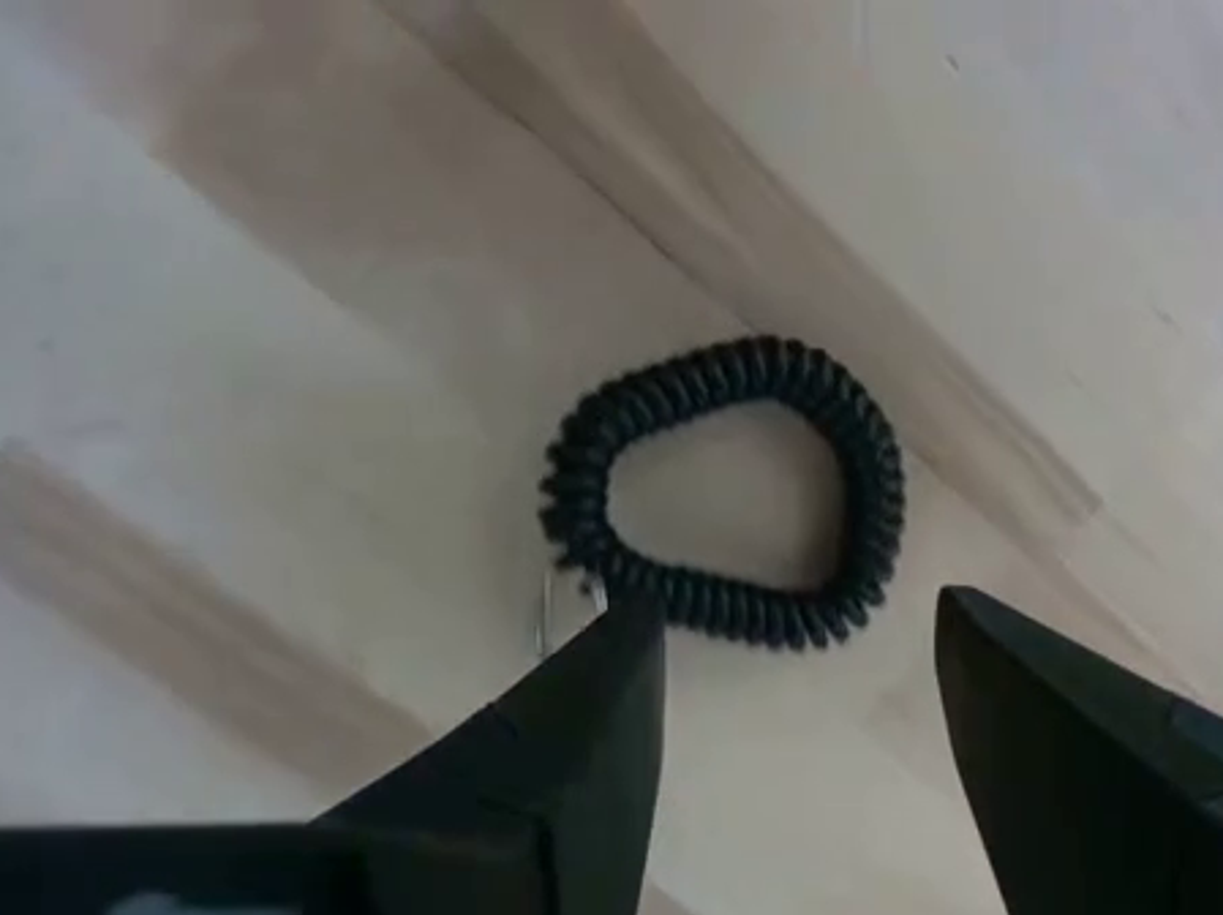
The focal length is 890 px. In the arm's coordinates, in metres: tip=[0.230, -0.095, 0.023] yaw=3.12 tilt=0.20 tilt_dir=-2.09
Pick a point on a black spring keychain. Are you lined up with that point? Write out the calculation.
Black spring keychain: at (725, 518)
Spot straight below the gripper: (772, 546)
Offset right in the image ≈ -0.007 m
Offset up in the image ≈ 0.005 m
Image right, in the arm's axes = (cos(yaw), sin(yaw)) = (cos(3.12), sin(3.12)) = (-1.000, 0.022)
Image up, in the arm's axes = (-sin(yaw), cos(yaw)) = (-0.022, -1.000)
Move = offset right * image right + offset up * image up = -0.007 * (-1.000, 0.022) + 0.005 * (-0.022, -1.000) = (0.007, -0.005) m
Goal = tip + move = (0.230, -0.095) + (0.007, -0.005) = (0.237, -0.100) m
Length of the move = sqrt(0.007^2 + (-0.005)^2) = 0.009 m
Lined up (within 0.02 m)? 0.009 < 0.02, so yes
